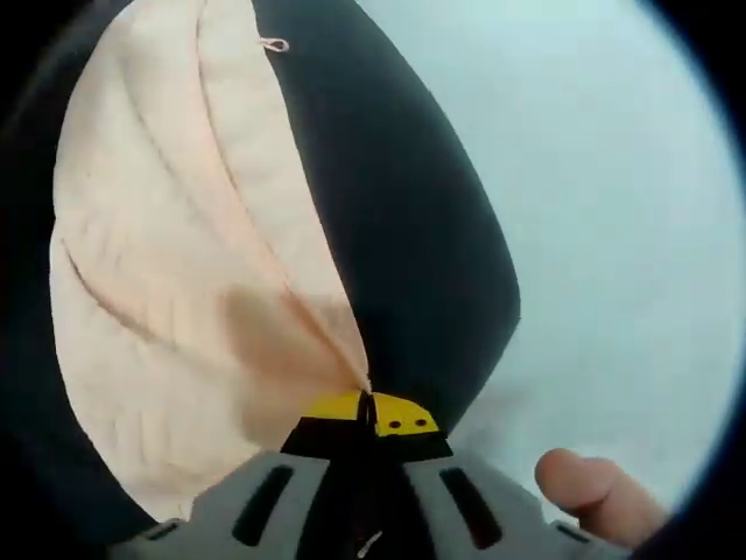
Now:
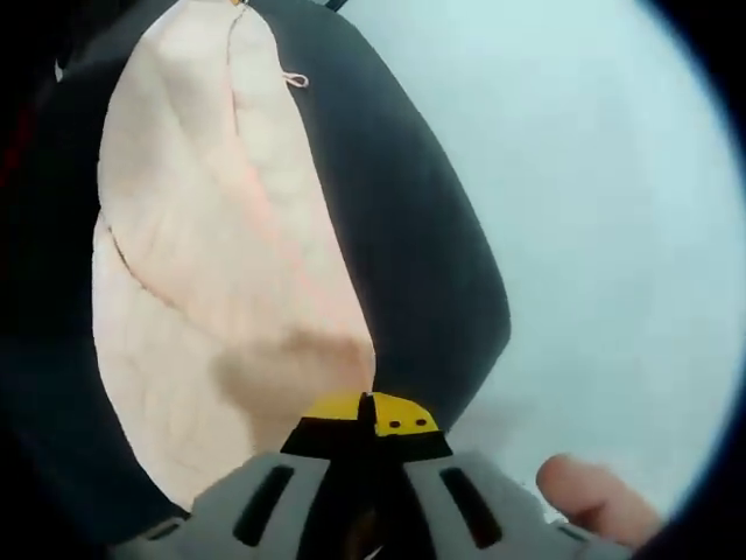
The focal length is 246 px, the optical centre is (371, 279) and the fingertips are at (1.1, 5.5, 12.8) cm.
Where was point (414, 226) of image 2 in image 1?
[415, 206]
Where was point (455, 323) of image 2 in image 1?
[459, 314]
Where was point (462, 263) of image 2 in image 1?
[469, 246]
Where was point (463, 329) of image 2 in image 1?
[468, 320]
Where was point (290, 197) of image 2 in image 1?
[262, 176]
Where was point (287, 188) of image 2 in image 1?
[260, 165]
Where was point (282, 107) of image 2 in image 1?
[257, 75]
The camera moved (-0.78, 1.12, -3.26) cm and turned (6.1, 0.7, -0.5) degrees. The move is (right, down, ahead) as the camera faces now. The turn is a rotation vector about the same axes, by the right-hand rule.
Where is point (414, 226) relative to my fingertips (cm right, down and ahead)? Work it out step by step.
Match in image 1: (415, 206)
Lens distortion: small
With the camera's turn undone = (415, 206) rotated by (-6.1, -0.7, 0.5) degrees = (411, 234)
Disparity in y = 234 - 226 = 8 px, too small to triangulate
Depth ≈ 26.9 cm
Right of the camera = (x - centre x) × depth / focal length = (414 - 371) × 26.9 / 246 = 4.7 cm
Down from the camera = (y - centre y) × depth / focal length = (226 - 279) × 26.9 / 246 = -5.8 cm
Offset = (right, down, depth) - fingertips = (4.7, -5.8, 26.9) - (1.1, 5.5, 12.8) = (3.6, -11.3, 14.1) cm
Between the fingers? no
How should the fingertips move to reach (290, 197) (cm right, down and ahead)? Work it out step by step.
Match in image 1: (262, 176)
Lens distortion: too large to triangulate
Depth ≈ 16.7 cm
Right of the camera ≈ -5.9 cm
Down from the camera ≈ -6.0 cm
Offset = (right, down, depth) - fingertips = (-5.9, -6.0, 16.7) - (1.1, 5.5, 12.8) = (-7.0, -11.5, 3.9) cm
Between the fingers? no
